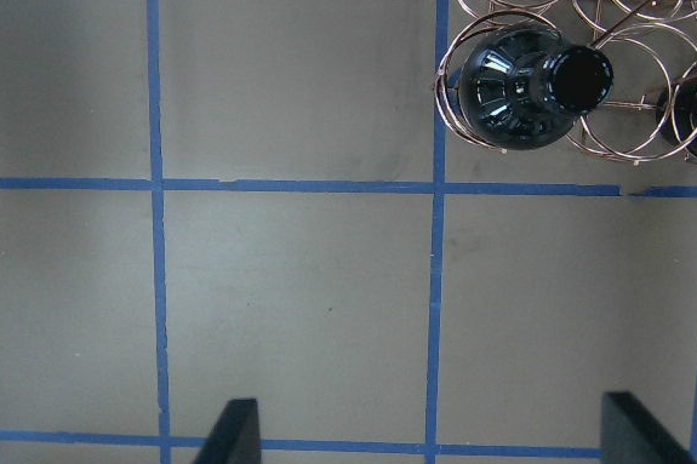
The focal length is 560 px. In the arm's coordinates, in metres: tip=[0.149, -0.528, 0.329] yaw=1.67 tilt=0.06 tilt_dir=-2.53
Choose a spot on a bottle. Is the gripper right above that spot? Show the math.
Bottle: pixel (523, 92)
Spot straight below the gripper: (411, 245)
Gap right in the picture ≈ 0.056 m
Gap up in the picture ≈ 0.104 m
Picture right, in the arm's axes = (cos(yaw), sin(yaw)) = (cos(1.67), sin(1.67)) = (-0.099, 0.995)
Picture up, in the arm's axes = (-sin(yaw), cos(yaw)) = (-0.995, -0.099)
Move = gap right * picture right + gap up * picture up = 0.056 * (-0.099, 0.995) + 0.104 * (-0.995, -0.099) = (-0.109, 0.045) m
New position = tip + move = (0.149, -0.528) + (-0.109, 0.045) = (0.040, -0.483) m
Length of the move = sqrt((-0.109)^2 + 0.045^2) = 0.118 m
Lined up (within 0.02 m)? 0.118 >= 0.02, so no
